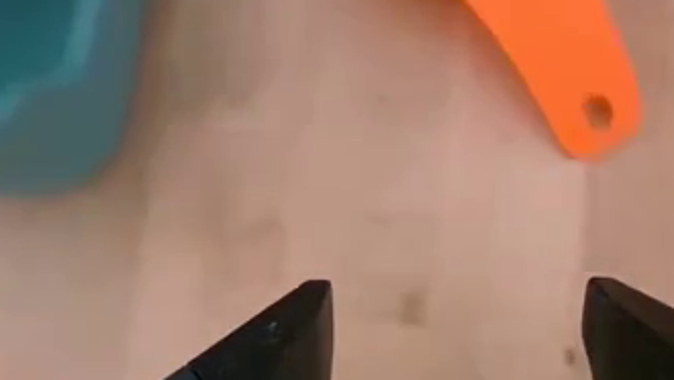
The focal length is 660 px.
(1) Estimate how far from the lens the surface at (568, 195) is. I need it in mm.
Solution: I'd estimate 202 mm.
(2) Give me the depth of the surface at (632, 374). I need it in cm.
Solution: It's about 8.4 cm away.
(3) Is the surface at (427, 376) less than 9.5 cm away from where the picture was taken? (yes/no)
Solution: no
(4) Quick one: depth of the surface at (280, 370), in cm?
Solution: It's about 7.5 cm away.
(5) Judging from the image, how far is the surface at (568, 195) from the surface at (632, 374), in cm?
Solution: It comes to 12.4 cm.
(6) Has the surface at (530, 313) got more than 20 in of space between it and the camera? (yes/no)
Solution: no
